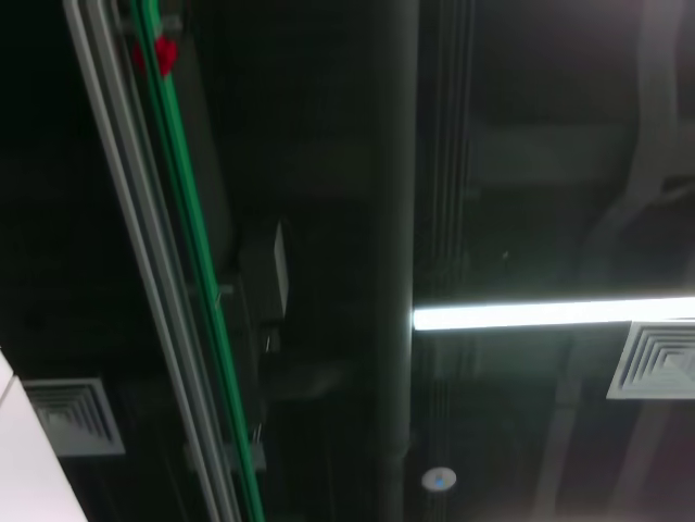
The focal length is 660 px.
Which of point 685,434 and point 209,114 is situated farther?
point 685,434

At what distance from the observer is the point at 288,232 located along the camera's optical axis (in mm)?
2619

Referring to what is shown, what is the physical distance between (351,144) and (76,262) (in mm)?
1152

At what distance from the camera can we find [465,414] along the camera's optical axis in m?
3.43

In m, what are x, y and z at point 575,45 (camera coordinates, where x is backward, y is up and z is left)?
(-2.208, 0.723, -0.775)

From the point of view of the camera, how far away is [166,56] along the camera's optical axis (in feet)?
6.38

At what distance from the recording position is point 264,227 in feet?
8.41

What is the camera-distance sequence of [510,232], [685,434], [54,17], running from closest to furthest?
[54,17]
[510,232]
[685,434]

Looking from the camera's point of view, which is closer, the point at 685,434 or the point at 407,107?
the point at 407,107

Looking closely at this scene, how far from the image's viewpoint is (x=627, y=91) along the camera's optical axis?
2.31 metres

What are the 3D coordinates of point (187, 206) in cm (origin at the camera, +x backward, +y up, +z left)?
(-217.8, 19.0, 50.3)

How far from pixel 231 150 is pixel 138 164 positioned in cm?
45.5

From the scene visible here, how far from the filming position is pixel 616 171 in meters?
2.50

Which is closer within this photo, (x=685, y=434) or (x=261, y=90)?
(x=261, y=90)

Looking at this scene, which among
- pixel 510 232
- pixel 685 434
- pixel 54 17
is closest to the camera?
pixel 54 17

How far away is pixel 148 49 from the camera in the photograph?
1903 mm

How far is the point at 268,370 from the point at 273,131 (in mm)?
1206

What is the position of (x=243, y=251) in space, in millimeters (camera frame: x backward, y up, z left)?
(-2504, 46, 366)

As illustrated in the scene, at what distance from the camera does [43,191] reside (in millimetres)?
2408

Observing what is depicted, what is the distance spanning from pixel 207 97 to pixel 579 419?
97.05 inches

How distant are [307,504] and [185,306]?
182.5 centimetres

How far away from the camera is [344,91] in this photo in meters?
2.29

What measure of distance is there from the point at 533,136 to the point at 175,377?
157.7 cm
